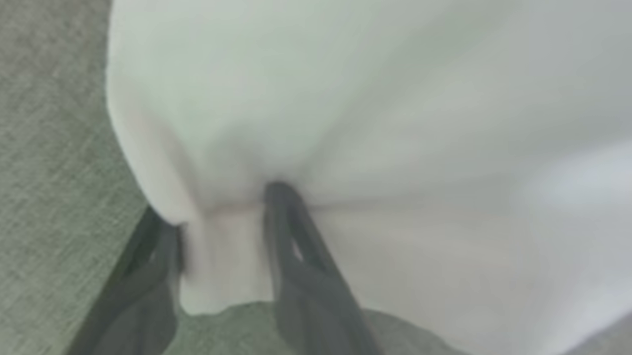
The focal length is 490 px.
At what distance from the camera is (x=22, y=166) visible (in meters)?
0.068

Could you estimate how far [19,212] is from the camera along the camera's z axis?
0.234ft

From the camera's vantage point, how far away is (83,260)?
75mm

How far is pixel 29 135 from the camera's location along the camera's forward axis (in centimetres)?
6.7

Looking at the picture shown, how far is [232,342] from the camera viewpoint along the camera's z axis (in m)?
0.082

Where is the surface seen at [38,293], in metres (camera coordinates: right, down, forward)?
(-0.047, 0.020, 0.077)

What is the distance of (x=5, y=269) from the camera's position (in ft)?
0.247

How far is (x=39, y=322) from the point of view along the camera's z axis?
0.261 feet

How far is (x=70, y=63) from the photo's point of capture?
6.3cm

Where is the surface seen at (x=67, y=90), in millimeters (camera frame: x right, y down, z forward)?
(-35, -12, 64)

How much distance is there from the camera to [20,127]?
0.217 ft
